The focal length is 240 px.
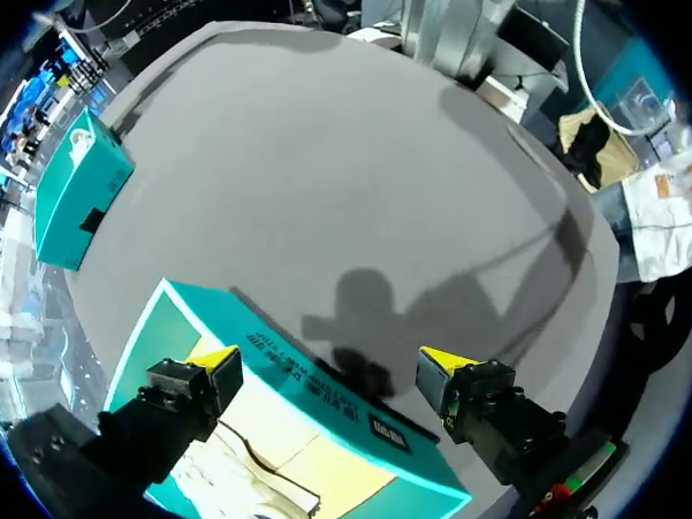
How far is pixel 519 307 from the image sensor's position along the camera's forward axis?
302 mm

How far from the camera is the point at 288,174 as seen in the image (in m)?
0.345

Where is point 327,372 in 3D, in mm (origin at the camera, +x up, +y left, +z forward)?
(-144, 23, 287)

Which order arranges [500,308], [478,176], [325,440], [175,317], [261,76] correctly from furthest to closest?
[261,76]
[478,176]
[500,308]
[325,440]
[175,317]

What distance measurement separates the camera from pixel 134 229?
32.9 cm

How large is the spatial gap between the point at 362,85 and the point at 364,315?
1.378ft

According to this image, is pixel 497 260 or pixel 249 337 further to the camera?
pixel 497 260

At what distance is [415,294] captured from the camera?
0.308 m

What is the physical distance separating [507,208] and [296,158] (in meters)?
0.351

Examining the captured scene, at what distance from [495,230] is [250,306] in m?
0.377

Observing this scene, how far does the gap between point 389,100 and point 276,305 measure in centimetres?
40.1

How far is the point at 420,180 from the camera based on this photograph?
1.122 ft

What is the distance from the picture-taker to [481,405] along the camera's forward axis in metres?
0.058

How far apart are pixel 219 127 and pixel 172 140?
0.122 metres

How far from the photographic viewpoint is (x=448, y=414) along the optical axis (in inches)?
2.92

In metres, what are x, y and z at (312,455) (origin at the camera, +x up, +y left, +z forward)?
(-0.274, 0.045, 0.258)

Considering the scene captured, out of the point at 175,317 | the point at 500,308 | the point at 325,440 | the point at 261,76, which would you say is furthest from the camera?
the point at 261,76

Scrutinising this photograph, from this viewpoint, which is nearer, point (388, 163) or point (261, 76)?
point (388, 163)

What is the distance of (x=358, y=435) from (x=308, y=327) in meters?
0.159

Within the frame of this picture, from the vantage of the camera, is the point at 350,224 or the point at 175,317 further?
the point at 350,224

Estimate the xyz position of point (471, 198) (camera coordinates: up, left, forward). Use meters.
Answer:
(0.096, -0.196, 0.336)

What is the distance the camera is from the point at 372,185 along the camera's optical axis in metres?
0.340

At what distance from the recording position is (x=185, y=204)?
0.337 m
